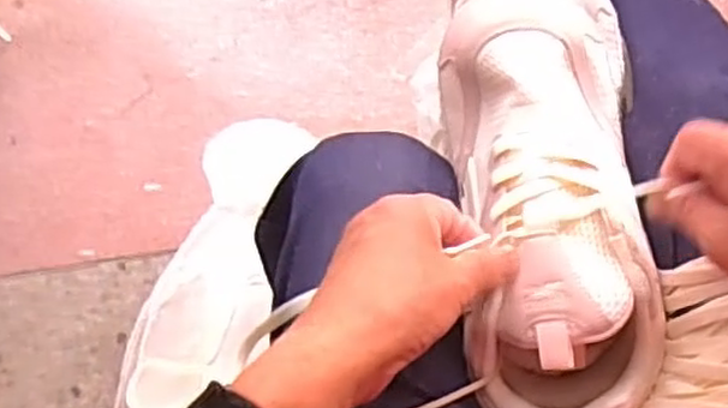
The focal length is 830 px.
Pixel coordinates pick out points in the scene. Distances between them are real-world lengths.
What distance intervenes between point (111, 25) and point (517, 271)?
71.5 centimetres

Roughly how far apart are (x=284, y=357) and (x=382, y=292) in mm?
45

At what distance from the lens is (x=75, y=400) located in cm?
93.1

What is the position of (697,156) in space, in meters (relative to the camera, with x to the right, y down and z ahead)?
(0.145, -0.021, 0.338)

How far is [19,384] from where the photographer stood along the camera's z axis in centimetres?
95.4

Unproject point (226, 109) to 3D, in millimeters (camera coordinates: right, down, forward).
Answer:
(-137, -101, 934)

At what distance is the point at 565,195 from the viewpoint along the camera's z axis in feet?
1.324

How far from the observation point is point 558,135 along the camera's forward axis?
0.420 meters

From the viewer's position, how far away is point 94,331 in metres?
0.940

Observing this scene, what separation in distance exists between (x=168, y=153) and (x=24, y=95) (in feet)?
0.557

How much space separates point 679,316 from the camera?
0.413 metres

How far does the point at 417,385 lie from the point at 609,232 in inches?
4.87

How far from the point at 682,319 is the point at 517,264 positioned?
96 millimetres

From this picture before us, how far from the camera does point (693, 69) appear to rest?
454 mm

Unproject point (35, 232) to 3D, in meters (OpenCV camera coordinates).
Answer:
(-0.329, 0.029, 0.966)

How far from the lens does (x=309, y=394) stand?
1.016ft

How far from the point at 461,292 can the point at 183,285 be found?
354 mm

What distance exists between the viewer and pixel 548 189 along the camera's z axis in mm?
405
